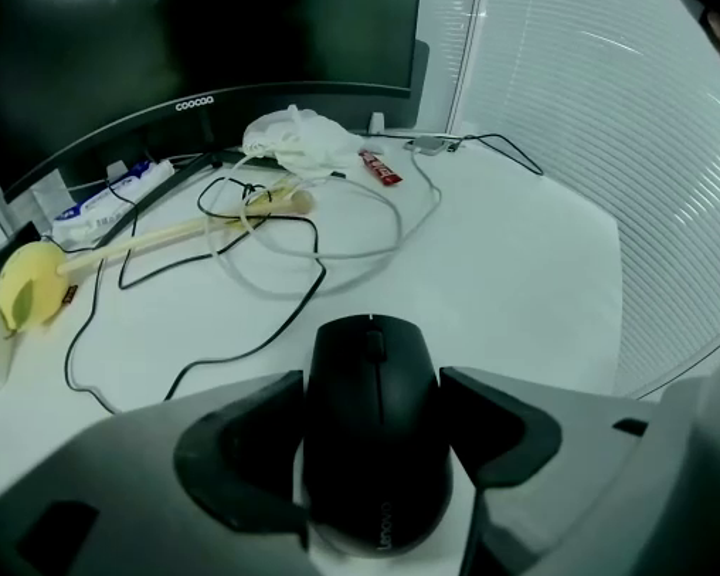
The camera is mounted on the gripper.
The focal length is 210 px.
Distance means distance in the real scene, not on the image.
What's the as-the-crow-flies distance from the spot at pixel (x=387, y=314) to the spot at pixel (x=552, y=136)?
726 millimetres.

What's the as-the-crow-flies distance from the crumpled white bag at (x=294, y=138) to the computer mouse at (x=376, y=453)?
337 millimetres.

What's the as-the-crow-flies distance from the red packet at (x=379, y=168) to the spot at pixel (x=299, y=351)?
279 millimetres.

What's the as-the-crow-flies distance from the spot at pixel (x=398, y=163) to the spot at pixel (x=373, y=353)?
342 millimetres.

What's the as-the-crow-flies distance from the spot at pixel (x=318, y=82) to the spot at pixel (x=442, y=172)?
242 millimetres.

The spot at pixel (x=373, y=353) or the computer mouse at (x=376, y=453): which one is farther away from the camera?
The spot at pixel (x=373, y=353).

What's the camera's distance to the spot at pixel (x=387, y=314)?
140 millimetres.

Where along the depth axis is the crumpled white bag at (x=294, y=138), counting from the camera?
249 millimetres.

